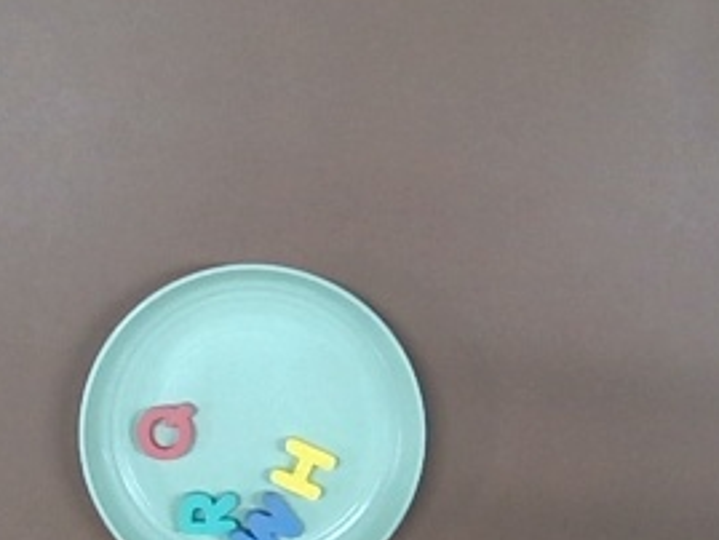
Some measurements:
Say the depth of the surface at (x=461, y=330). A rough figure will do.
63 centimeters
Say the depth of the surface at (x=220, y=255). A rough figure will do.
61 centimeters
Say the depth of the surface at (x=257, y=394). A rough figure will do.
61 centimeters
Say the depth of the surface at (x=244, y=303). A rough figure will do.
61 centimeters
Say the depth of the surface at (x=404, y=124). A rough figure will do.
62 centimeters
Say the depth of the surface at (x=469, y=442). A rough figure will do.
63 centimeters
